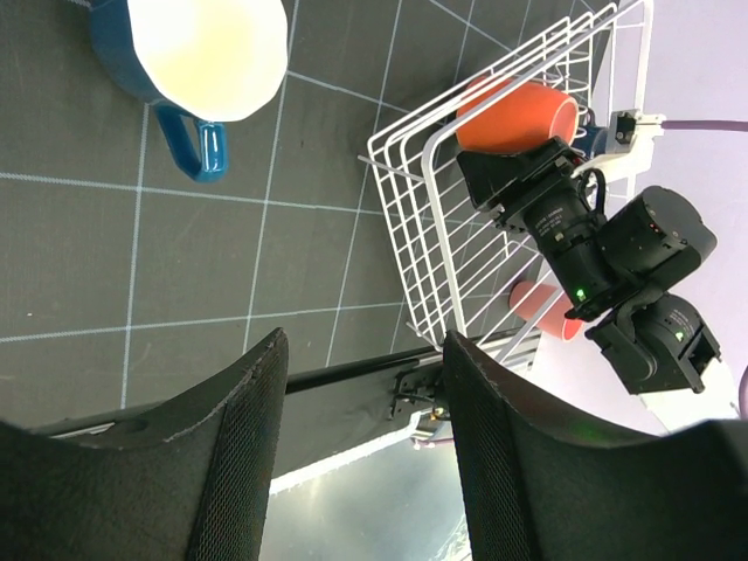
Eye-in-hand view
Input: If the photo is rotated 180 degrees, on which side of the blue cup seen at (206, 164) does the orange mug seen at (535, 113) appear, left or right?
Output: Left
Input: Which side of the orange mug seen at (535, 113) needs a block so the blue cup seen at (206, 164) can't slide sideways into it, right or left, from the camera's view?
Output: Left
Input: If an editor dragged the two together until they overlapped, respecting occlusion by depth, which of the blue cup seen at (206, 164) or the orange mug seen at (535, 113) would stay fully visible?
Output: The blue cup
